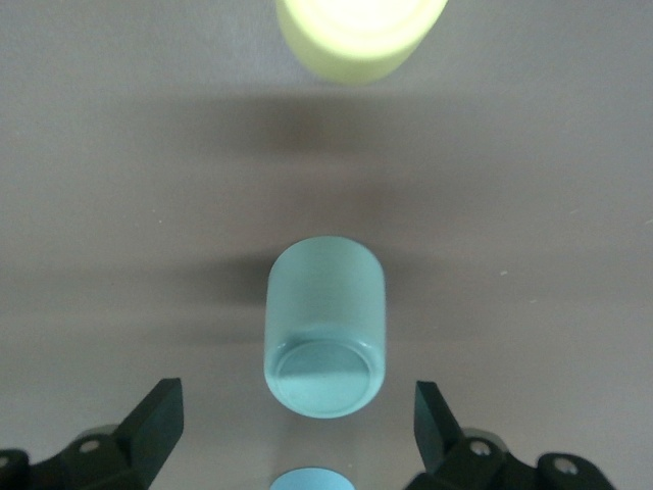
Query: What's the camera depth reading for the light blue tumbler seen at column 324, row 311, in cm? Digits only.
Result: 18.3
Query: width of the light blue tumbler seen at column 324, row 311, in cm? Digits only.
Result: 6.0
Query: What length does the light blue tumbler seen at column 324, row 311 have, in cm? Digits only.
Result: 10.3
